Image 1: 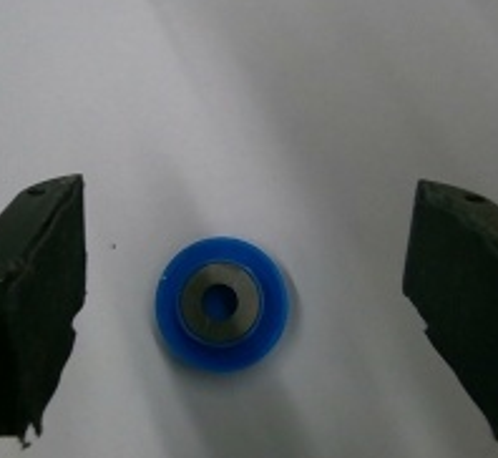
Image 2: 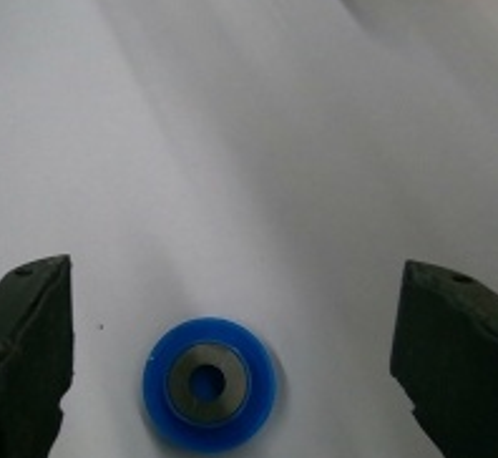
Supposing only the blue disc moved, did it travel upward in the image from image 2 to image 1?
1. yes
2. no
1. yes
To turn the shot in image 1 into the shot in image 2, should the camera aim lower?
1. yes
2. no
2. no
